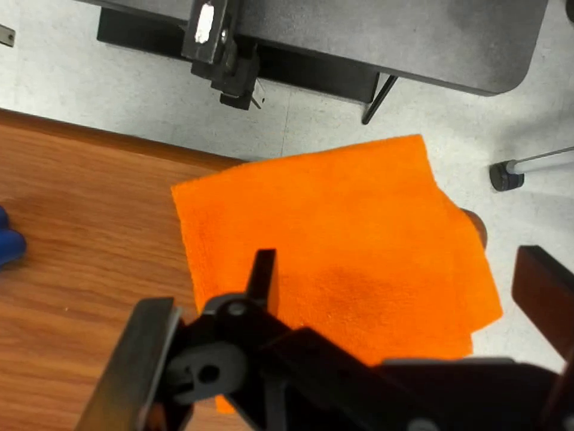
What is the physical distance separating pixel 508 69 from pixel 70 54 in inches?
39.33

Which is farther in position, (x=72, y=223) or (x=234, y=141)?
(x=234, y=141)

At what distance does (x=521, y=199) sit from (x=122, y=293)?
0.965 meters

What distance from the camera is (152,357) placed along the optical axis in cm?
9.8

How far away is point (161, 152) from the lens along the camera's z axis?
0.268 metres

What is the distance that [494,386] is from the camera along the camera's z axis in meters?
0.086

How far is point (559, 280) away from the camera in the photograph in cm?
12.7

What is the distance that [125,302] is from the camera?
281 mm

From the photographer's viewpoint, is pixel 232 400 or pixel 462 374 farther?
pixel 232 400

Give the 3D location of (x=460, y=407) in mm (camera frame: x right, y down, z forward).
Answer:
(33, 37, 81)

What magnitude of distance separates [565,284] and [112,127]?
1.037m

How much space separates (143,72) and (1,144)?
2.599 ft

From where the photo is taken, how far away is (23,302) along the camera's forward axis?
0.286 meters

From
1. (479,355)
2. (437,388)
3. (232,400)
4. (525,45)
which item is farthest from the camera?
(479,355)

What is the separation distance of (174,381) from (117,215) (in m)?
0.186

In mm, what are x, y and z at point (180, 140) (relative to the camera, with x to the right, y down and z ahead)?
(-238, -169, 1017)

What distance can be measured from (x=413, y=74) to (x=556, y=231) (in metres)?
0.930

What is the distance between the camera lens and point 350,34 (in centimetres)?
26.0

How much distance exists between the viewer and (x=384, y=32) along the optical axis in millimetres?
259

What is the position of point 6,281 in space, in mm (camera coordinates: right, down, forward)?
(-171, 40, 284)

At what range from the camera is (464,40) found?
0.841 feet

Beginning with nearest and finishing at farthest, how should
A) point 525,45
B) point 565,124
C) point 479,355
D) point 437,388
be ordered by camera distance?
point 437,388, point 525,45, point 565,124, point 479,355

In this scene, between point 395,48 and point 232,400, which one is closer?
point 232,400
